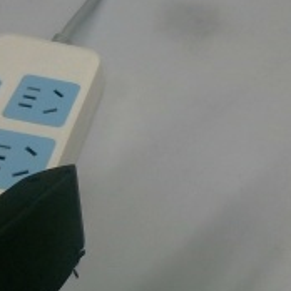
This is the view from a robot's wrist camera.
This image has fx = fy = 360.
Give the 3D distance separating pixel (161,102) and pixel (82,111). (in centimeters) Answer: 6.3 cm
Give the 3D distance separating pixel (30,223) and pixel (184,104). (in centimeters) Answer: 20.6 cm
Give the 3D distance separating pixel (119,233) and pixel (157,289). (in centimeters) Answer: 3.9 cm
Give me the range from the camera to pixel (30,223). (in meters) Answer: 0.074 m
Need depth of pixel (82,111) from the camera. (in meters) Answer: 0.230 m
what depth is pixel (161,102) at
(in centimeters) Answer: 26.9 cm
